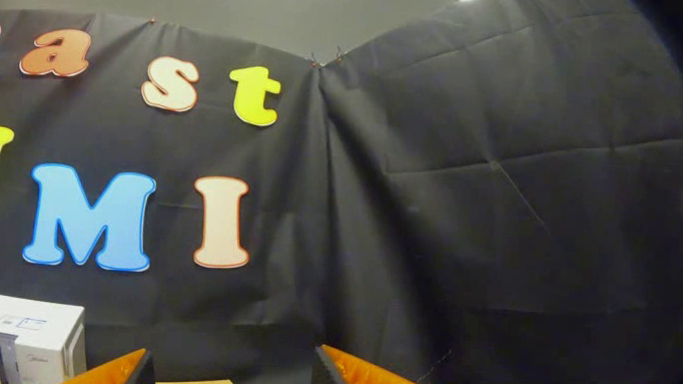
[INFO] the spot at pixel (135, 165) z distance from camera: 733mm.
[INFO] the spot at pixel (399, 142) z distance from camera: 891mm.
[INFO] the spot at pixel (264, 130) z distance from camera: 1046mm.
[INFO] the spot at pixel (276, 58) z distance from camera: 1167mm.
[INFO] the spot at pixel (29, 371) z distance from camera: 221mm.
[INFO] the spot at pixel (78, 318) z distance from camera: 434mm.
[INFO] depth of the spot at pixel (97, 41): 697mm.
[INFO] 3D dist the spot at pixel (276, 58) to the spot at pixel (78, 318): 1194mm.
